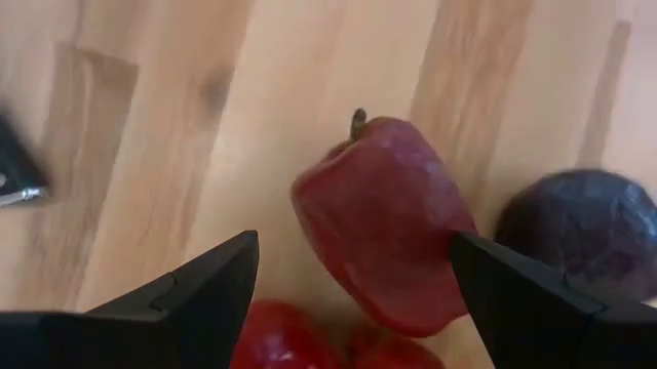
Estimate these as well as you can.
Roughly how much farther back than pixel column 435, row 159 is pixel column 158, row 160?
Pixel column 158, row 160 sits 4.5 centimetres further back.
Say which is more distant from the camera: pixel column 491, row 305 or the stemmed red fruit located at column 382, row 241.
The stemmed red fruit located at column 382, row 241 is further.
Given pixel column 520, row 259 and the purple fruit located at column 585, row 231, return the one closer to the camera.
Pixel column 520, row 259 is nearer.
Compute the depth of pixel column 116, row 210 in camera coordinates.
Somewhere near 15.9 centimetres.
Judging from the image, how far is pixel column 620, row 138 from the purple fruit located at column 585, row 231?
Best guess: 8.5 centimetres.
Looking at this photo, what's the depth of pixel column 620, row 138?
The camera is 17.0 centimetres from pixel column 620, row 138.
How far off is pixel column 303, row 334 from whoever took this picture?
13.3 centimetres, roughly.
